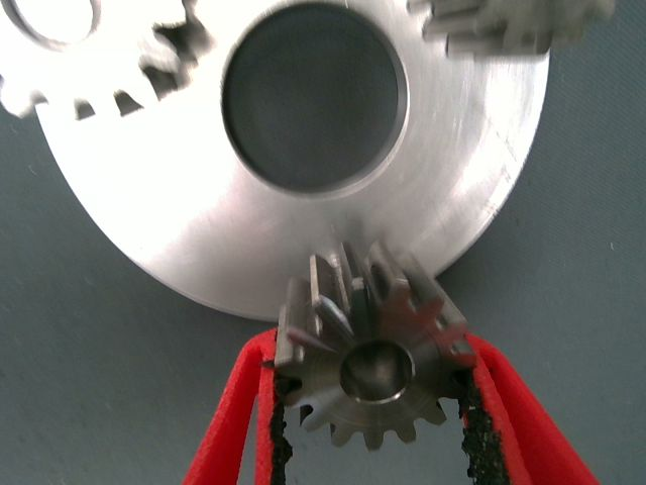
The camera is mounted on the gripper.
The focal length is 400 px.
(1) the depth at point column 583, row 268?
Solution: ~16.1 cm
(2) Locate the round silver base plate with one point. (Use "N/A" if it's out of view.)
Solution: column 182, row 232
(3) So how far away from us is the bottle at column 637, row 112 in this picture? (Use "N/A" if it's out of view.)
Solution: N/A
